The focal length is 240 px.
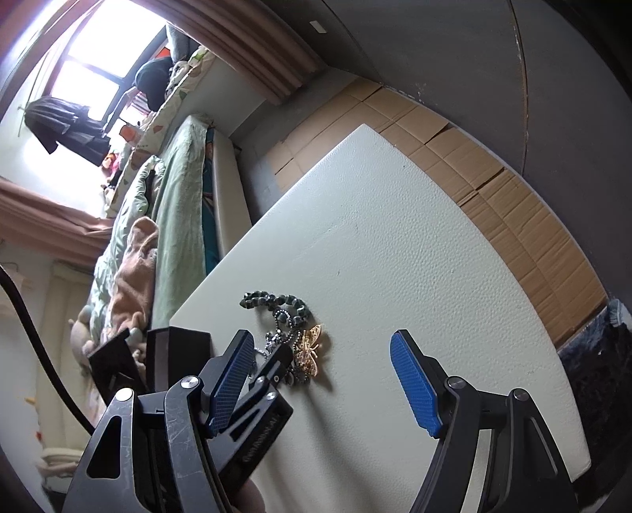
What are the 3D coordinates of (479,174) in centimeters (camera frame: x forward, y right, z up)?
(53.2, 44.5, 27.1)

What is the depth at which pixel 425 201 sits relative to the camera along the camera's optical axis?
162 millimetres

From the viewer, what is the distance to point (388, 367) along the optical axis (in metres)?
0.15

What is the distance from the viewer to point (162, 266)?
1.628ft

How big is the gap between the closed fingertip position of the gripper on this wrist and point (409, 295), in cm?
6.7

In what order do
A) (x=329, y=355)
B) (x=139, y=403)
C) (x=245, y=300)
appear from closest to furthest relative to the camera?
(x=139, y=403) → (x=329, y=355) → (x=245, y=300)

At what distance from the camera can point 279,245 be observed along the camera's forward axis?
9.77 inches

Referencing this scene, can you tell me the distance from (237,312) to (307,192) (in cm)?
15.3

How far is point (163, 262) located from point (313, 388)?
502 mm

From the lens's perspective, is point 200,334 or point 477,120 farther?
point 477,120

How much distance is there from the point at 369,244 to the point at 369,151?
0.310ft

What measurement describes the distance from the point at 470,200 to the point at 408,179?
50.4 centimetres

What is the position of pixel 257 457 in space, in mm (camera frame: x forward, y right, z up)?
(104, -35, -104)

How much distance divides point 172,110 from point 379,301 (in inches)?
67.40

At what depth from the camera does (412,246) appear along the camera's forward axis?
0.530 ft

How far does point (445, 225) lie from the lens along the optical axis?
14.9 centimetres

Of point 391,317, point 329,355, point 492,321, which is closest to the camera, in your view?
point 492,321

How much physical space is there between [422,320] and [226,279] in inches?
9.38

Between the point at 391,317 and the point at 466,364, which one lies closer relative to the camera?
the point at 466,364

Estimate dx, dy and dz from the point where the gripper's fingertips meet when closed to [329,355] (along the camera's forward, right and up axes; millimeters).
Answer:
(52, 6, -28)

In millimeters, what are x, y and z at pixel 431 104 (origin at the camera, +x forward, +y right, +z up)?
(633, 390, 581)

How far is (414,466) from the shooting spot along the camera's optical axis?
4.52 inches

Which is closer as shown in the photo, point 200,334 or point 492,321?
point 492,321

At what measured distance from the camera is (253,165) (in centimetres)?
124.9

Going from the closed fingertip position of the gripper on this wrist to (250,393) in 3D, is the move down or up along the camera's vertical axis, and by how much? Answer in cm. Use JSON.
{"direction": "down", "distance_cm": 4.6}

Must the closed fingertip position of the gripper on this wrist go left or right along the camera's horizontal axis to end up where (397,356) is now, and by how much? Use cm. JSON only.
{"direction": "right", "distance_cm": 3.3}

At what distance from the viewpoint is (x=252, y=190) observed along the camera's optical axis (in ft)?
3.84
